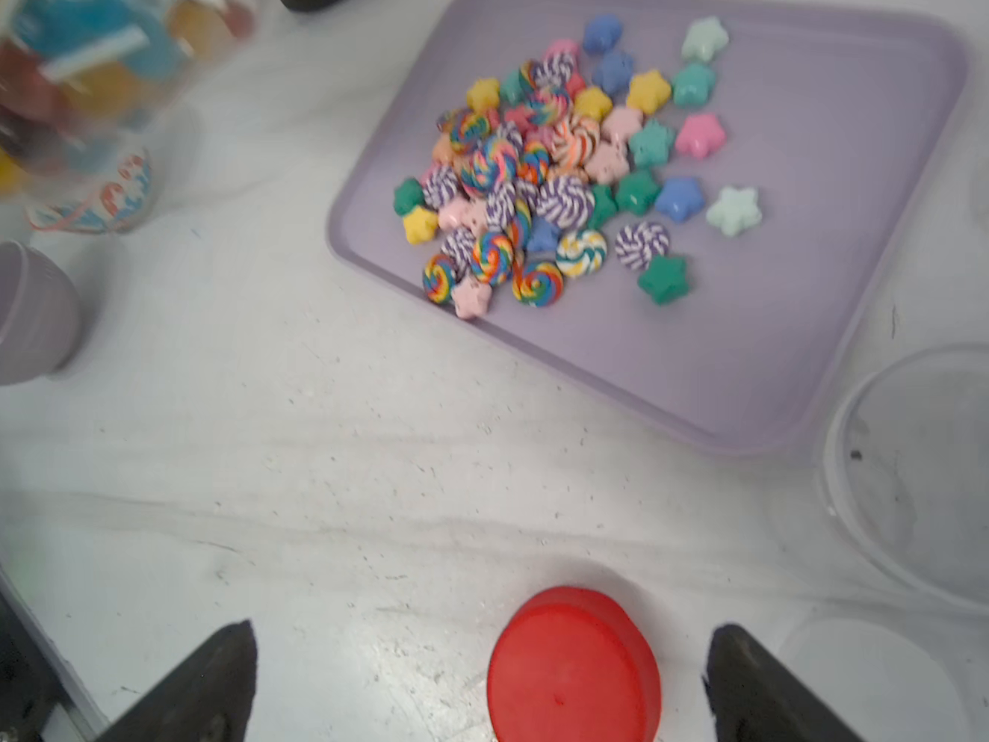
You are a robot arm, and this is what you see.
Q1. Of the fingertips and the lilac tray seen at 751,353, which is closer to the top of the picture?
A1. the lilac tray seen at 751,353

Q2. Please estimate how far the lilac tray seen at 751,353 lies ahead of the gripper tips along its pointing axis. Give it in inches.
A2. 6.0 in

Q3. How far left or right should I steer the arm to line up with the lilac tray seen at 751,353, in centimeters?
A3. 12.6 cm right

